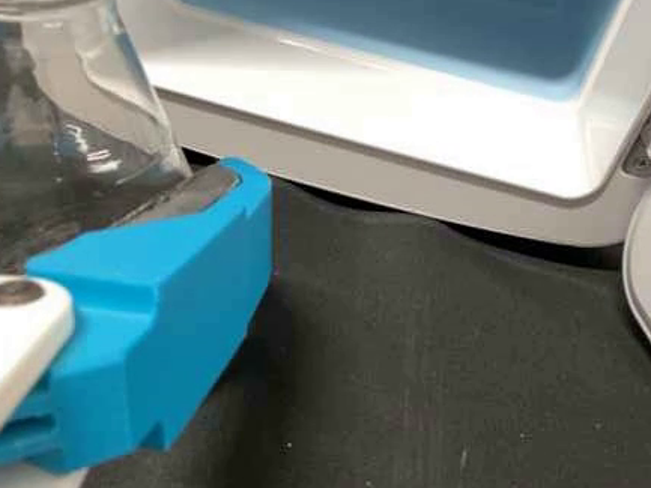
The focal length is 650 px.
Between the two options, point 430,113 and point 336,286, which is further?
point 430,113

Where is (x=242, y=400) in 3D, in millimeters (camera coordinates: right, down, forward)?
(-24, 46, 189)

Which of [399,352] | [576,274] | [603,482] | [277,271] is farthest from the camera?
[576,274]

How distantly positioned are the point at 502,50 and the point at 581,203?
0.136m

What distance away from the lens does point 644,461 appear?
19.4 cm

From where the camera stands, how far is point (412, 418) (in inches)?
7.60

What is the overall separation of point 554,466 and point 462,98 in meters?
0.178

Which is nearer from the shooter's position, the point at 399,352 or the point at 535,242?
the point at 399,352

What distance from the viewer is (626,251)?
0.799ft

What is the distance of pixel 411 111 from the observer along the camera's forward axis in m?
0.287

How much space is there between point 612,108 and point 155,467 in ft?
0.698

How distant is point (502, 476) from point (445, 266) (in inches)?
3.58

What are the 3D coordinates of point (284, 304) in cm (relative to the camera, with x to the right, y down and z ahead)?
(-1.4, 2.1, 22.3)

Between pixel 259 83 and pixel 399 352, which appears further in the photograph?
pixel 259 83

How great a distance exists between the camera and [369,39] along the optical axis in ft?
1.128

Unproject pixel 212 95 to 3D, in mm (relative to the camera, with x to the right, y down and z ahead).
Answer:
(-45, -60, 270)

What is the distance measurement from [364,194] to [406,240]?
1.11 inches

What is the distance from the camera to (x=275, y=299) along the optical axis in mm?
224

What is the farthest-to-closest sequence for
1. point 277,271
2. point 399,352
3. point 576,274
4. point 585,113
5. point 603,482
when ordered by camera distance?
point 585,113 → point 576,274 → point 277,271 → point 399,352 → point 603,482

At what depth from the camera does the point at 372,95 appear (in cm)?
29.5

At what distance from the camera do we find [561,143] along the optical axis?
285 millimetres

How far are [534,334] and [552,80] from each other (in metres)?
0.159

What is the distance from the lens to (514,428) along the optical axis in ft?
0.643
